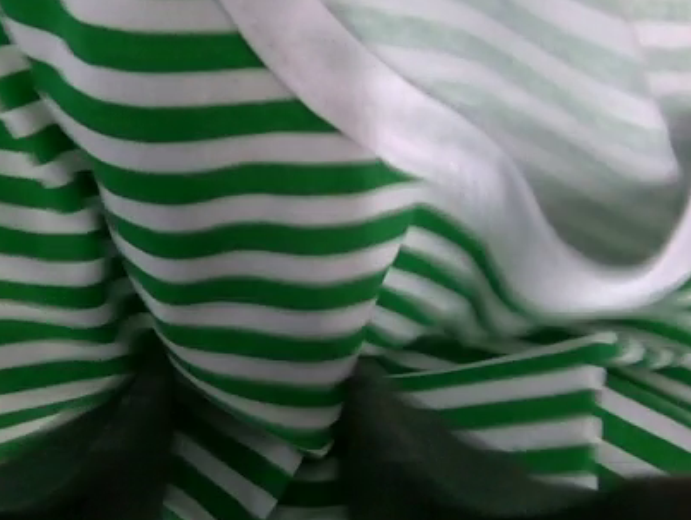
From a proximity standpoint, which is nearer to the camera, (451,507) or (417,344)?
(451,507)

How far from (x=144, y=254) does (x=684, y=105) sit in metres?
0.092

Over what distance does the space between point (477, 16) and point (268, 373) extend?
0.067m

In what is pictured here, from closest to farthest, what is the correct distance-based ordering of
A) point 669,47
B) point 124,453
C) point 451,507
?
point 451,507 → point 124,453 → point 669,47

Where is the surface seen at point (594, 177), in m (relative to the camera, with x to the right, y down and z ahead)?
(0.041, -0.014, 0.116)

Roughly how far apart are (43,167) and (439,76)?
68 mm

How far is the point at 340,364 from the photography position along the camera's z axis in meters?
0.120

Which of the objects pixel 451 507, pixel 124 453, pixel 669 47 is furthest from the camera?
pixel 669 47

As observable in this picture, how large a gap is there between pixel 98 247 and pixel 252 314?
0.031m

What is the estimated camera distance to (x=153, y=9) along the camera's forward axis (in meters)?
0.092

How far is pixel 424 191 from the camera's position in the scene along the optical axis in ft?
0.359

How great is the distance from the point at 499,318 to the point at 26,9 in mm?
94

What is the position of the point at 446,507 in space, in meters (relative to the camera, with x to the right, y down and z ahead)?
(0.010, 0.025, 0.068)

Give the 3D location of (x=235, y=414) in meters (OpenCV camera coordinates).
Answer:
(-0.020, 0.028, 0.121)

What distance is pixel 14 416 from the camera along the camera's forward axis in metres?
0.122

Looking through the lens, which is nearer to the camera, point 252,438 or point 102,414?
point 102,414

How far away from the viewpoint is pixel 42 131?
108 mm

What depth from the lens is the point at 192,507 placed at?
12.9 centimetres

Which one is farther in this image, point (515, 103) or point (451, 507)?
point (515, 103)

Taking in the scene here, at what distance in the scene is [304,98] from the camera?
10.0cm

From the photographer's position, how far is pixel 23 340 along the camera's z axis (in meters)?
0.118

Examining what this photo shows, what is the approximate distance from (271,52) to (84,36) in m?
0.027

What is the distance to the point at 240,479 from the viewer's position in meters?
0.127
